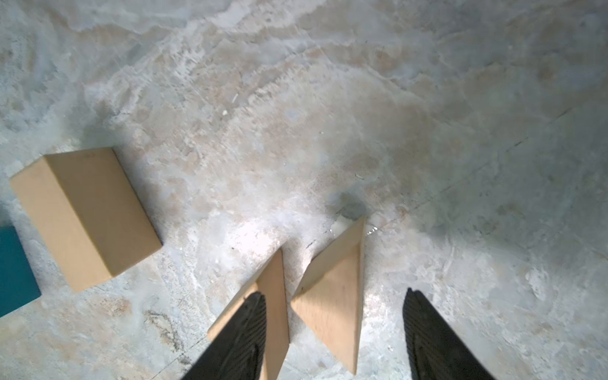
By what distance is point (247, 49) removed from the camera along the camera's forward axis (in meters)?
0.116

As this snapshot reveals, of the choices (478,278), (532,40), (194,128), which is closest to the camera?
(532,40)

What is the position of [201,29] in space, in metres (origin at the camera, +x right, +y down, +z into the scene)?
(-0.046, -0.069, 0.120)

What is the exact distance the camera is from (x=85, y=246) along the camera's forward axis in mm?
132

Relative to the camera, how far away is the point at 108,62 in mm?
137

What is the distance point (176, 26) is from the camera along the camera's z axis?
123 mm

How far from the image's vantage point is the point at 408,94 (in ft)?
0.333

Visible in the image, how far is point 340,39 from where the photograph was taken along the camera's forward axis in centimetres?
10.4

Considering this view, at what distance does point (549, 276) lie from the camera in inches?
4.00

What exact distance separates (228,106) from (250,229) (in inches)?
2.28

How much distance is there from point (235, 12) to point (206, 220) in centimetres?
9.5

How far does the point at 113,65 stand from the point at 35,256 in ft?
0.429

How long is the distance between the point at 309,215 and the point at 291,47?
72mm

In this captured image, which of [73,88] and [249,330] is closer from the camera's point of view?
[249,330]

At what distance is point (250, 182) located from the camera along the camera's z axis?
13.0cm

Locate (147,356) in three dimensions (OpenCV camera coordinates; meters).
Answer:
(-0.097, 0.098, 0.176)

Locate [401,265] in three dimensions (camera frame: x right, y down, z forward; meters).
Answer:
(0.047, 0.034, 0.118)

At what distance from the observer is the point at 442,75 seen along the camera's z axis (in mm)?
96

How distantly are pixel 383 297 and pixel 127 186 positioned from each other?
5.77 inches

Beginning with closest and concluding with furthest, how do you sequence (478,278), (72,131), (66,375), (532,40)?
(532,40)
(478,278)
(72,131)
(66,375)

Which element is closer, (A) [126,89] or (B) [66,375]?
(A) [126,89]

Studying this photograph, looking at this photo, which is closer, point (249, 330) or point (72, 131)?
point (249, 330)

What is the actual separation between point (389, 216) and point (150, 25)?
14.1 centimetres
